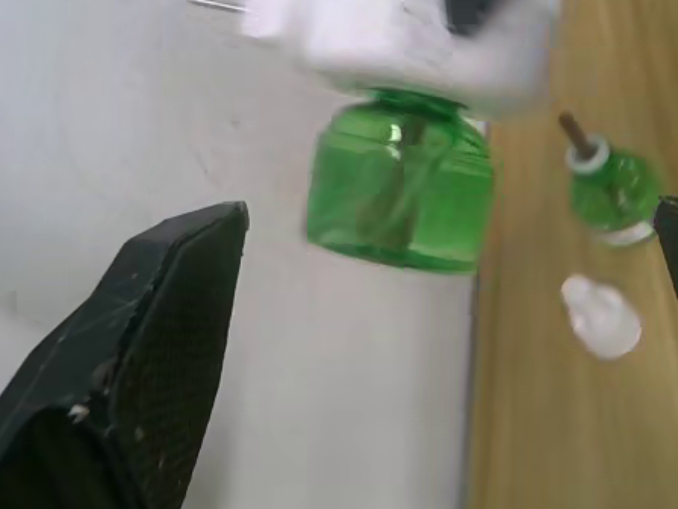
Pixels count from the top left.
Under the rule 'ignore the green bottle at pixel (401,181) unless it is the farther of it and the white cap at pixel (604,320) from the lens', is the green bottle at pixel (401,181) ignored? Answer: yes
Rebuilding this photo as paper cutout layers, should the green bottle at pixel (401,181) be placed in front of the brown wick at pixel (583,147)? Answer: yes
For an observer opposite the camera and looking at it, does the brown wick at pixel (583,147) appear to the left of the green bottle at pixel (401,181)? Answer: yes
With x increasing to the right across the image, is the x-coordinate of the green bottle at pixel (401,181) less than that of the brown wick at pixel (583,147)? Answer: yes
